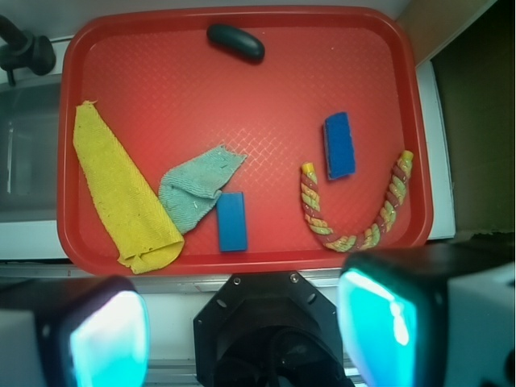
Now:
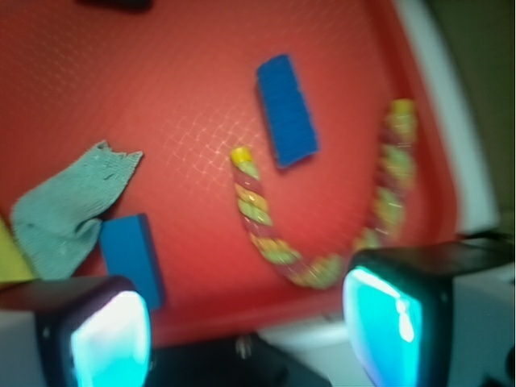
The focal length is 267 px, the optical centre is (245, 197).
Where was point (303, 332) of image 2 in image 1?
[327, 278]
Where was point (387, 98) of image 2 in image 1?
[401, 148]
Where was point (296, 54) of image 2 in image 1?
[348, 110]
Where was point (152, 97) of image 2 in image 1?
[257, 122]
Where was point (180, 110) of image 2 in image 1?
[273, 133]
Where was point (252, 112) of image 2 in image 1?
[317, 142]
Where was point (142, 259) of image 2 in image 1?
[240, 219]
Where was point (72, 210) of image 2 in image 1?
[203, 182]
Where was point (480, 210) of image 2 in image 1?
[445, 226]
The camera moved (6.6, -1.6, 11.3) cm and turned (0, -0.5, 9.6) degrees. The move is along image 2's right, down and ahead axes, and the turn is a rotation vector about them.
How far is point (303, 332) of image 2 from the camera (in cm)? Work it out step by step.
In image 1: (327, 278)
Lens distortion: small
Without the rotation = (327, 278) rotated by (0, 0.5, -9.6) degrees = (342, 263)
Disparity in y = 263 - 332 = -69 px
Pixels from centre = 263 - 197 = 66 px
Depth = (focal length * move down - pixels from centre * move ahead) / disparity = (267 * (-1.6) - 66 * 11.3) / (-69) = (-427.2 - 745.8) / (-69) = -1173 / (-69) = 17.0 cm
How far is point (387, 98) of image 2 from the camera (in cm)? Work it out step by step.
In image 1: (401, 148)
Lens distortion: too large to triangulate
Depth by eye ≈ 18.1 cm
